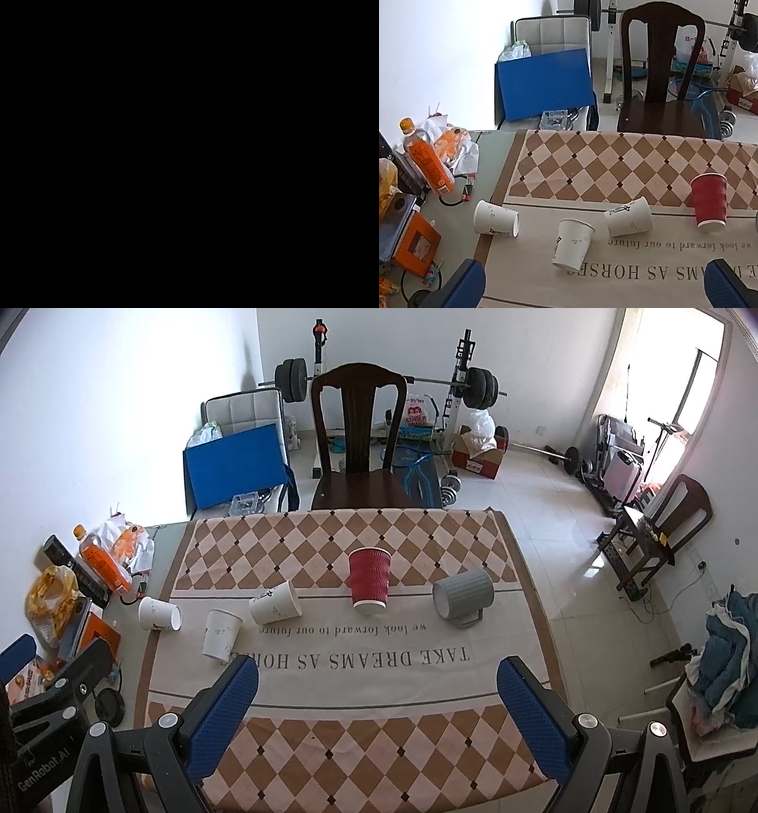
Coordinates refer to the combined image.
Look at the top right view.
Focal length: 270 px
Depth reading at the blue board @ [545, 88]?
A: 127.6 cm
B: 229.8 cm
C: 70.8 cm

A

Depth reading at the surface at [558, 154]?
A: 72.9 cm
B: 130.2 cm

A

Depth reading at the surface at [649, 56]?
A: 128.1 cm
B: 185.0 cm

A

